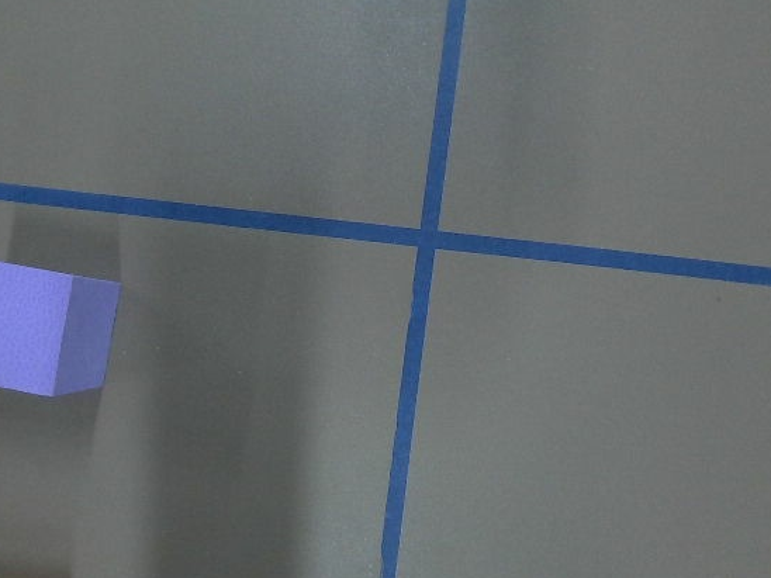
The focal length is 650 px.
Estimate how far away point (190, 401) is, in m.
0.375
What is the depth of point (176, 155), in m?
0.373
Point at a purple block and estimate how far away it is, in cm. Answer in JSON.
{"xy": [27, 329], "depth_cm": 31.7}
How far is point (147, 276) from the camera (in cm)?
37.5
